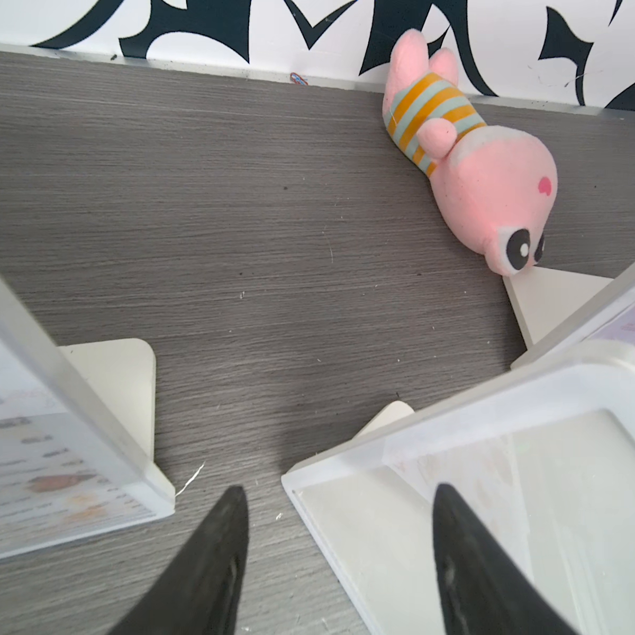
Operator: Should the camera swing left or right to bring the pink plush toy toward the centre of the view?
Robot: Right
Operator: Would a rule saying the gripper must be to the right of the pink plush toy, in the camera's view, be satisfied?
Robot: No
